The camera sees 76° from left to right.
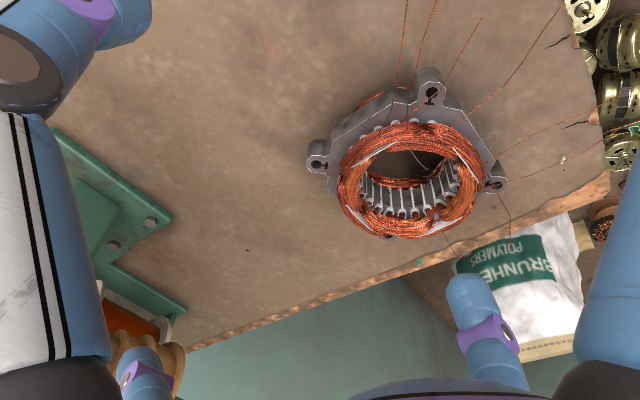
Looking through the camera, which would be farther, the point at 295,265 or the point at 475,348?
the point at 295,265

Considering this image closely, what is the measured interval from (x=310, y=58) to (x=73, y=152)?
0.778 feet

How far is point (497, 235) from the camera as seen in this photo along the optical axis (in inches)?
16.79

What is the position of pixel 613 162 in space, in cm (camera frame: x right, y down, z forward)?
(81.5, -10.4, 113.1)

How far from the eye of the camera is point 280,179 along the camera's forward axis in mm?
393

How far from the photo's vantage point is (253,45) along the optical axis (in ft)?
0.997

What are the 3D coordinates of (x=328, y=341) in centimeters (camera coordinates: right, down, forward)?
(2.3, 37.8, 108.9)

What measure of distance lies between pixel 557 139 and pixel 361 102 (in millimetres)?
167

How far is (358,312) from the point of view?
1278 millimetres

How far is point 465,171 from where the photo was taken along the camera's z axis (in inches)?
11.36

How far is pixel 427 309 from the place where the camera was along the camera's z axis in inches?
69.13

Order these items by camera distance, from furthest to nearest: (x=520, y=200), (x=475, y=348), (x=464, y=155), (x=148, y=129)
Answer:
1. (x=520, y=200)
2. (x=148, y=129)
3. (x=464, y=155)
4. (x=475, y=348)

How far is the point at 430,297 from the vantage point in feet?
5.711

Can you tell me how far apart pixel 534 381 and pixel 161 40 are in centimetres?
195.3

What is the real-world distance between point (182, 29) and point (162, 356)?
0.283 metres

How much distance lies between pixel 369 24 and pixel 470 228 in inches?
9.24

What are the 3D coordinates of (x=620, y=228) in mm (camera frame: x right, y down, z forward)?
(45, 4, 61)

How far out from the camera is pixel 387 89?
1.051 feet

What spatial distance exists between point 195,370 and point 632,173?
0.786 metres

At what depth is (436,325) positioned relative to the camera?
1.762 meters

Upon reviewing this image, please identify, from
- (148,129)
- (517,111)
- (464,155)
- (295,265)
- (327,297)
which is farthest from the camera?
(327,297)

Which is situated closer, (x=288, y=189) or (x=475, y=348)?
(x=475, y=348)

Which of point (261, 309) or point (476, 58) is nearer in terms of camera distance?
point (476, 58)
